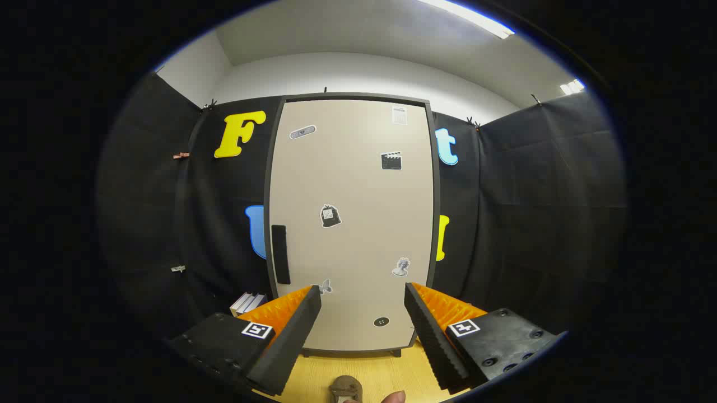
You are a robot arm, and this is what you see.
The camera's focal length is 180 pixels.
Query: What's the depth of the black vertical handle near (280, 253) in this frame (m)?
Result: 0.347 m or so.
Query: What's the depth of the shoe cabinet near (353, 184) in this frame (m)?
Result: 0.363 m or so.
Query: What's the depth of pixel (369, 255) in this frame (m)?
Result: 0.368 m or so.
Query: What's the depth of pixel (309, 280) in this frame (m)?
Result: 0.357 m or so.
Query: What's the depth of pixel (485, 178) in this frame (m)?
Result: 0.982 m or so.
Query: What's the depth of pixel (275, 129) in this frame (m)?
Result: 0.353 m or so.
